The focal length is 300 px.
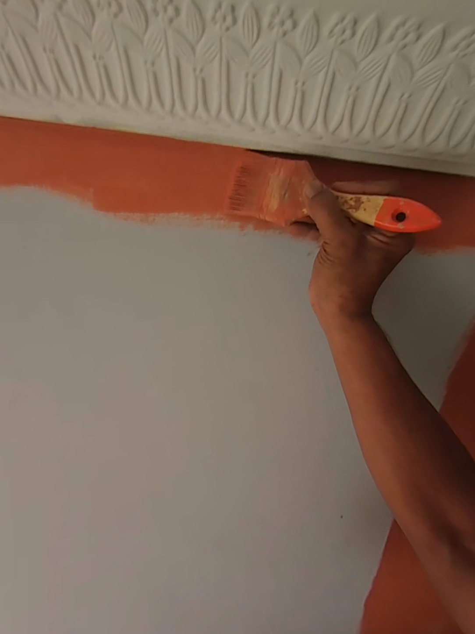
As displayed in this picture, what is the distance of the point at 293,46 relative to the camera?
0.818 ft

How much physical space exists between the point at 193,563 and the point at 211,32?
0.843 meters

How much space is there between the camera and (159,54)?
0.886 feet

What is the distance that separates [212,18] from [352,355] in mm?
308

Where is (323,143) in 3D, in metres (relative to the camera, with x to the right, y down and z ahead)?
(0.086, -0.175, 0.307)

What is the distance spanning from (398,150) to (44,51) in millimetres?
347

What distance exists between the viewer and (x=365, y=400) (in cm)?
29.7

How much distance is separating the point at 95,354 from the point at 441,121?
26.18 inches

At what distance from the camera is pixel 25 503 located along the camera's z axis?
2.021 ft

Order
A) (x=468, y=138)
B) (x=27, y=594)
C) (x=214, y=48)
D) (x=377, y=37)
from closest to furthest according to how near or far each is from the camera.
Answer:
(x=377, y=37) → (x=214, y=48) → (x=468, y=138) → (x=27, y=594)

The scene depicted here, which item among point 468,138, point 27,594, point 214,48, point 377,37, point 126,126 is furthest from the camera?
point 27,594

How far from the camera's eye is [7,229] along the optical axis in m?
0.502

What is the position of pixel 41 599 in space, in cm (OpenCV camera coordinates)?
(-39.6, 57.1, 61.6)

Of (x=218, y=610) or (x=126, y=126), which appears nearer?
(x=126, y=126)

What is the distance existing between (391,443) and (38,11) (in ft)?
1.606

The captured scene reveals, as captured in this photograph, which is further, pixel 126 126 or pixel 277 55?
pixel 126 126

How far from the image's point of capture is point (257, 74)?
0.891ft

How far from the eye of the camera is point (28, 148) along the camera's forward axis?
0.345 metres

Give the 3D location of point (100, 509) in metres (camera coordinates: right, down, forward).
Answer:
(-0.287, 0.402, 0.635)

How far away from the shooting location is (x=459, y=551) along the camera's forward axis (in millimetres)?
264

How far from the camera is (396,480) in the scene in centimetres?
29.0

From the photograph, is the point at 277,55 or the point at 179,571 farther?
the point at 179,571

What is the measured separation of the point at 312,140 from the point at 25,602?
948 millimetres
